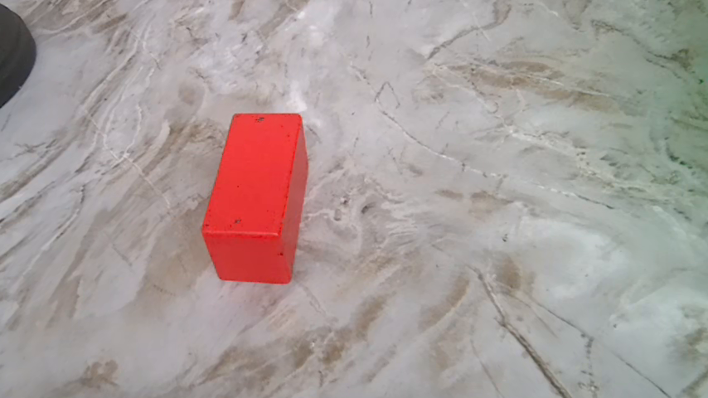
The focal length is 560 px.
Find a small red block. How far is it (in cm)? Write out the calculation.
Position in the image: (255, 205)
Opposite edges: (242, 281), (268, 114)
Apparent span = √((268 - 242)² + (281 - 114)²) = 169 px
Real span ≈ 6.2 cm
Depth = focal length · real span / apparent span = 560 · 6.2 / 169 = 20.5 cm
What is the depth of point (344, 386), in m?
0.18
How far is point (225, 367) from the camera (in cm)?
19.2
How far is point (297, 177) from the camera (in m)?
0.21
